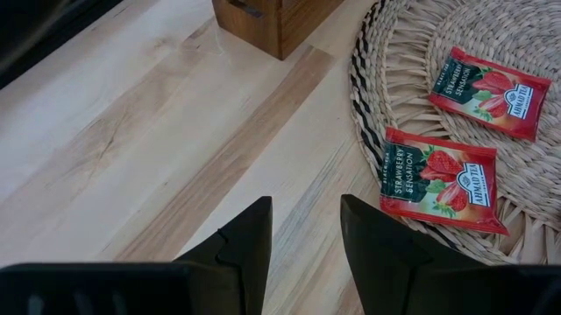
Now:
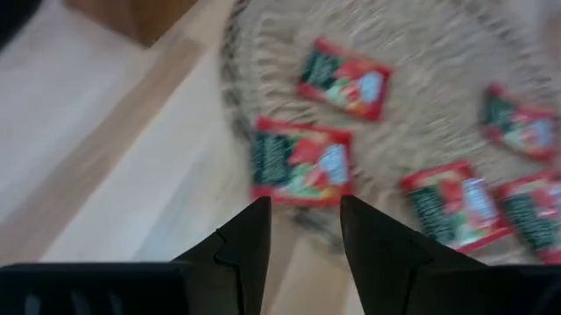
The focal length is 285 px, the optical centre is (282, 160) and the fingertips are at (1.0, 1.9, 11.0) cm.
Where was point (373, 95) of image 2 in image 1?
[524, 111]
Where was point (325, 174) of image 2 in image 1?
[463, 194]
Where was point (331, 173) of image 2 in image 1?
[470, 193]
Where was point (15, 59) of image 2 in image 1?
[180, 73]
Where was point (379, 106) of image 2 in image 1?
[533, 124]
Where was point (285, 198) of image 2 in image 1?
[415, 213]
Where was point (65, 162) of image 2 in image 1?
[211, 159]
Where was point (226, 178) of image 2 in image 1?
[351, 187]
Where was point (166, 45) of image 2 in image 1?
[300, 57]
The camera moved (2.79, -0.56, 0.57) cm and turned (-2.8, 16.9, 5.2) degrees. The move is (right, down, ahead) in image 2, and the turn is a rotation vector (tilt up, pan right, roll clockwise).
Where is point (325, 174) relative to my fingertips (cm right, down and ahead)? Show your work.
Match in image 1: (463, 194)
Lens distortion: small
Corrected for the turn = (463, 194) rotated by (2.8, -16.9, -5.2) degrees = (362, 166)
Parallax in x = 362 − 325 = 37 px
Pixels from centre = 362 − 282 = 80 px
Depth = (focal length × move right − pixels from centre × move ahead) / parallax = (285 × 2.79 − 80 × 0.57) / 37 = (795.15 − 45.6) / 37 = 749.55 / 37 = 20.3 cm
Right of the camera = (x − centre x) × depth / focal length = (325 − 282) × 20.3 / 285 = 3.1 cm
Down from the camera = (y − centre y) × depth / focal length = (174 − 160) × 20.3 / 285 = 1.0 cm
From the fingertips = (right, down, depth) − fingertips = (3.1, 1.0, 20.3) − (1.0, 1.9, 11.0) = (2.1, -0.9, 9.3) cm
Would closing now pinch that exact spot? no
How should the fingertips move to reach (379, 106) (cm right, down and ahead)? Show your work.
Match in image 1: (533, 124)
Lens distortion: small
Corrected for the turn = (533, 124) rotated by (2.8, -16.9, -5.2) degrees = (409, 102)
Parallax in x = 409 − 379 = 30 px
Pixels from centre = 409 − 282 = 127 px
Depth = (focal length × move right − pixels from centre × move ahead) / parallax = (285 × 2.79 − 127 × 0.57) / 30 = (795.15 − 72.39) / 30 = 722.76 / 30 = 24.1 cm
Right of the camera = (x − centre x) × depth / focal length = (379 − 282) × 24.1 / 285 = 8.2 cm
Down from the camera = (y − centre y) × depth / focal length = (106 − 160) × 24.1 / 285 = -4.6 cm
From the fingertips = (right, down, depth) − fingertips = (8.2, -4.6, 24.1) − (1.0, 1.9, 11.0) = (7.2, -6.5, 13.1) cm
Would closing now pinch that exact spot? no
